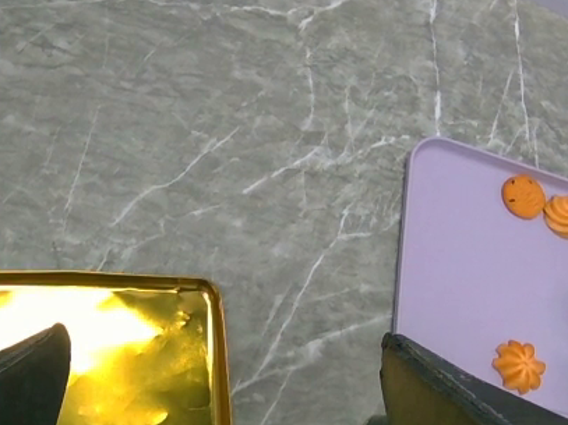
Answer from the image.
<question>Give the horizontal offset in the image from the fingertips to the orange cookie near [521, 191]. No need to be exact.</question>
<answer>Right 25 cm.</answer>
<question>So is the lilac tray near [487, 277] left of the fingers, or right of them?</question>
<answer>Right.</answer>
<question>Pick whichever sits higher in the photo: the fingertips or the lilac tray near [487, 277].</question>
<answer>The lilac tray near [487, 277].</answer>
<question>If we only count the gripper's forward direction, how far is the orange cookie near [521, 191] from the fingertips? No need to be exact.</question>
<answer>~29 cm.</answer>
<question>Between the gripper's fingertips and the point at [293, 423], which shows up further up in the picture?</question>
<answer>The gripper's fingertips.</answer>
